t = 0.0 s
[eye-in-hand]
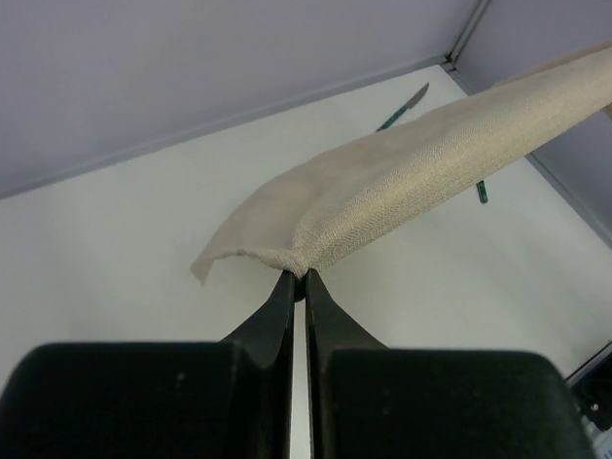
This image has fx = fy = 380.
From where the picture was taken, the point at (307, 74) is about 79.2 cm away.
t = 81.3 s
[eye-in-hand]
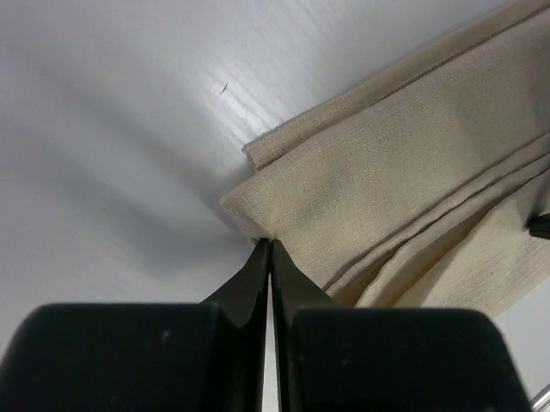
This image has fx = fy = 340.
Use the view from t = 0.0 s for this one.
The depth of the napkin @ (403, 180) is 15.9 cm.
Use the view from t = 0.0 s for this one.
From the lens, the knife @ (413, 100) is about 88.2 cm away.
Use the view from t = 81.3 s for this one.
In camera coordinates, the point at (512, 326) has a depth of 23.6 cm.
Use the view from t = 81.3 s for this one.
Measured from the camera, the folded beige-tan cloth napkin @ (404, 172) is 15.7 cm away.
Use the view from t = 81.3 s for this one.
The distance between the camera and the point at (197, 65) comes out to 11.8 cm.
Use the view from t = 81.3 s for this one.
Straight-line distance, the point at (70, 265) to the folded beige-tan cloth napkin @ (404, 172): 14.9 cm.
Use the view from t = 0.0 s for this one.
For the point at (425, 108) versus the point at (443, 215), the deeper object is the point at (425, 108).
